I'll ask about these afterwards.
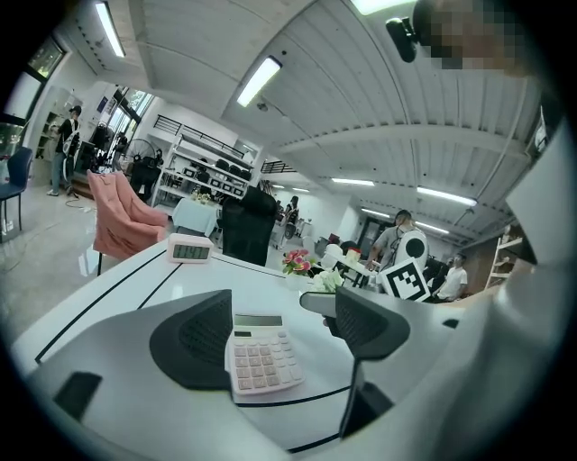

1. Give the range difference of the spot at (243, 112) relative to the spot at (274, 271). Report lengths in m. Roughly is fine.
The depth gap between the spot at (274, 271) and the farther spot at (243, 112) is 1.8 meters.
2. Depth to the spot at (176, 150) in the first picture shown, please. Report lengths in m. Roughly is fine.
The distance from the camera to the spot at (176, 150) in the first picture shown is 2.0 meters.
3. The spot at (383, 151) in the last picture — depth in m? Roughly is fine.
The scene depth at the spot at (383, 151) in the last picture is 2.1 meters.
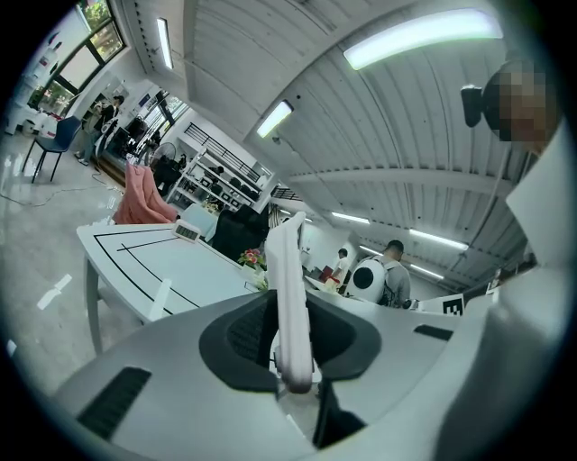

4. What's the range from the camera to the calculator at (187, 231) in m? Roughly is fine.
Measured from the camera, the calculator at (187, 231) is 0.6 meters away.
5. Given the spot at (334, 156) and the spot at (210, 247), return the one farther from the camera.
Between the spot at (334, 156) and the spot at (210, 247), the more distant from the lens is the spot at (334, 156).
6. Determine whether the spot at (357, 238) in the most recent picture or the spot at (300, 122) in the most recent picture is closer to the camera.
Looking at the spot at (357, 238) in the most recent picture and the spot at (300, 122) in the most recent picture, what sits nearer the lens is the spot at (300, 122) in the most recent picture.
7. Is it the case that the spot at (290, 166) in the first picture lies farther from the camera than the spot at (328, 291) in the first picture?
yes
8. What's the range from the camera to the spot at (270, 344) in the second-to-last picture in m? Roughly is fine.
The camera sees the spot at (270, 344) in the second-to-last picture at a depth of 0.2 meters.
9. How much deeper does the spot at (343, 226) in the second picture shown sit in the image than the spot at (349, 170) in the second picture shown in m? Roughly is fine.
The depth of the spot at (343, 226) in the second picture shown exceeds that of the spot at (349, 170) in the second picture shown by 2.3 meters.
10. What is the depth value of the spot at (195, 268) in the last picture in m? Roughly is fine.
In camera coordinates, the spot at (195, 268) in the last picture has a depth of 0.5 meters.
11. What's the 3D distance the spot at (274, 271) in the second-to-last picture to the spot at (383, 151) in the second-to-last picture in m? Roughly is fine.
The actual distance between the spot at (274, 271) in the second-to-last picture and the spot at (383, 151) in the second-to-last picture is close to 3.0 meters.
